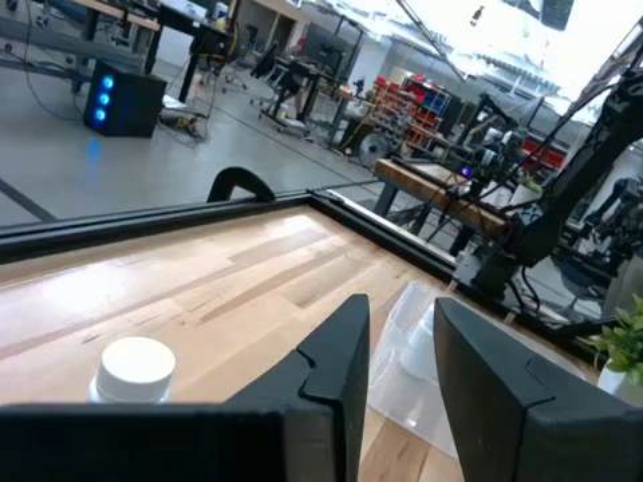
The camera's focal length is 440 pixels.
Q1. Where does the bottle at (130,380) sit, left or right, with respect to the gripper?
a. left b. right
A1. a.

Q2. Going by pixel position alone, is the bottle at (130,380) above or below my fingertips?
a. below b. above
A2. a.

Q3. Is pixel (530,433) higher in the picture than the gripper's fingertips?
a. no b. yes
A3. a.

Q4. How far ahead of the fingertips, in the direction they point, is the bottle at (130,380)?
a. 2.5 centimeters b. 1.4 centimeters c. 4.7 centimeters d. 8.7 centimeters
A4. d.

